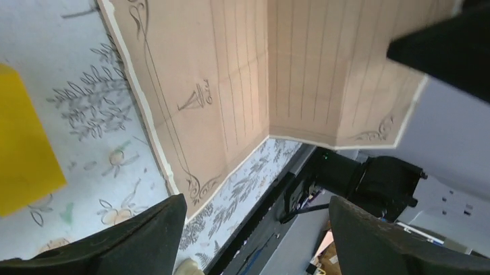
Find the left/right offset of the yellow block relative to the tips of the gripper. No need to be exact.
9 cm left or so.

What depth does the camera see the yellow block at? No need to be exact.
10 cm from the camera.

